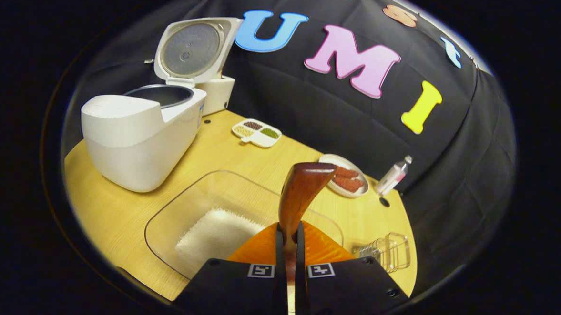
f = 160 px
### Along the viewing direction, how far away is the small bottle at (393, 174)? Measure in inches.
Roughly 17 in.

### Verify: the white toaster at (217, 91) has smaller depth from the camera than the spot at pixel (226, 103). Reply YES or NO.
YES.

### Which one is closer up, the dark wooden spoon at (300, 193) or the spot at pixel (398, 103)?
The dark wooden spoon at (300, 193).

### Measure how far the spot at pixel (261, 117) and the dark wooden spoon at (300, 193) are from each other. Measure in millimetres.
Roughly 663 mm.

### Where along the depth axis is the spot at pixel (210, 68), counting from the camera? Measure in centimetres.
Roughly 29 cm.

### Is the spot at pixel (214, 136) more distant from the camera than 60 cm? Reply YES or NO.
NO.

